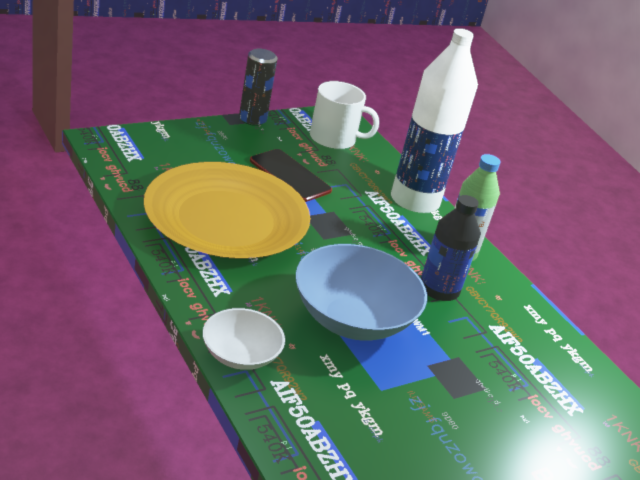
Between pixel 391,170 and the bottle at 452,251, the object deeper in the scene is pixel 391,170.
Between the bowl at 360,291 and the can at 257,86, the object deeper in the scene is the can.
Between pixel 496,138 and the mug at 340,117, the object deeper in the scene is pixel 496,138.
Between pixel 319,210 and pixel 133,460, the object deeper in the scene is pixel 133,460.
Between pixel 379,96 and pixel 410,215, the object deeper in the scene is pixel 379,96.
